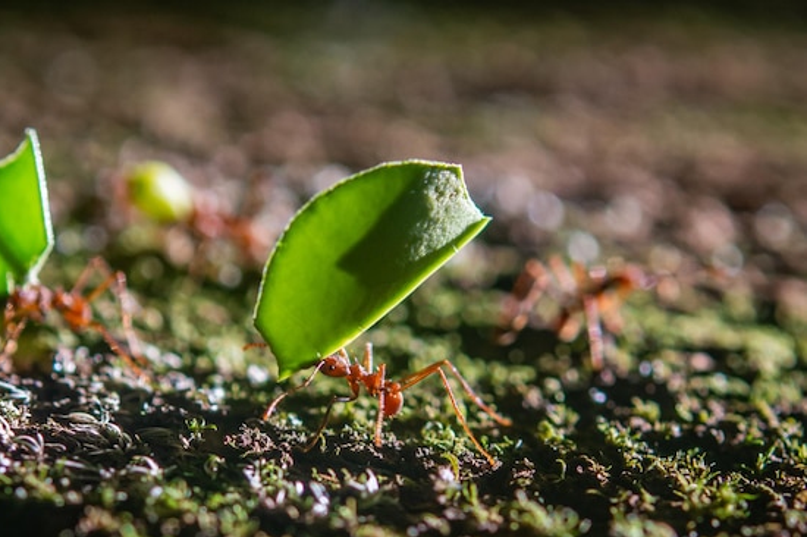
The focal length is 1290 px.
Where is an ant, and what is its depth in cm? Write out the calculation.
Location: (385, 391)
Opposite edges: (282, 393), (511, 423)
Size in the image = √((511 - 282)² + (423 - 393)²) = 231 px
Real size ≈ 1.4 cm
Distance from the camera = focal length · real size / size in the image = 1290 · 1.4 / 231 = 7.8 cm
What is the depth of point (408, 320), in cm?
9.9
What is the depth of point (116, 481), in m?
0.069
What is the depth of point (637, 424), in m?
0.081
